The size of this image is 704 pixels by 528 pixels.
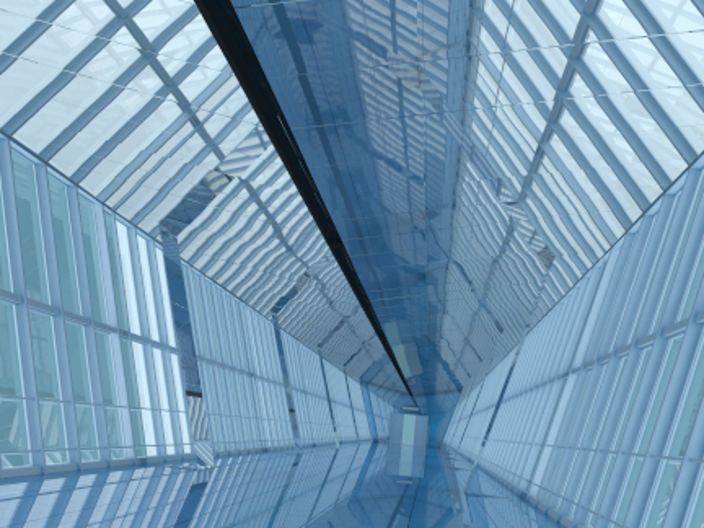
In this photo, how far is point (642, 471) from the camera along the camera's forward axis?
1325cm

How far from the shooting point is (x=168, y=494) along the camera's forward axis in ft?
57.4

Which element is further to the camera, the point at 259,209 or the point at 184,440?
the point at 184,440

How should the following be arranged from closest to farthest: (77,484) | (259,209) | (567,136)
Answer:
(567,136)
(77,484)
(259,209)

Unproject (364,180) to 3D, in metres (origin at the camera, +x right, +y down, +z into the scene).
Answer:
(0.14, -0.99, 16.19)

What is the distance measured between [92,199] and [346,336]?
77.0 ft

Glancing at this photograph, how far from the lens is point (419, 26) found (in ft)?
33.1

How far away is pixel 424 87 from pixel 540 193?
677 centimetres

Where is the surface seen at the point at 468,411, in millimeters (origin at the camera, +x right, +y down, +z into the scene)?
(5213, 6276, 63792)

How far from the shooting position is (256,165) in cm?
1570

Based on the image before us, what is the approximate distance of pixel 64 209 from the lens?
3950 centimetres

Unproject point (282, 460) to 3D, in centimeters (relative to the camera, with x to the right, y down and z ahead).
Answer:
(-171, 474, 3662)

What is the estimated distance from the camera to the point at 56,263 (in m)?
21.9

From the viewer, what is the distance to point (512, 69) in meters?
11.7

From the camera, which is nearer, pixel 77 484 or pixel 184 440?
pixel 77 484

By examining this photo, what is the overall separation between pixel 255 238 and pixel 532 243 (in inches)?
186

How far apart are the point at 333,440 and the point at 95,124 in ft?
159

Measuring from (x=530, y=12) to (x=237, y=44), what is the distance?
7.66 ft

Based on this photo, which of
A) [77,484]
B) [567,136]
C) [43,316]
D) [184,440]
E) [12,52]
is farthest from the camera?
[43,316]

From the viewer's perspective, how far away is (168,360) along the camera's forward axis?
26.2 metres

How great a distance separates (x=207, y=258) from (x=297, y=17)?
74.1 ft

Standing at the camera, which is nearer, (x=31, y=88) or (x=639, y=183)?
(x=31, y=88)

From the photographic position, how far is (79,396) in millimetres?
36973
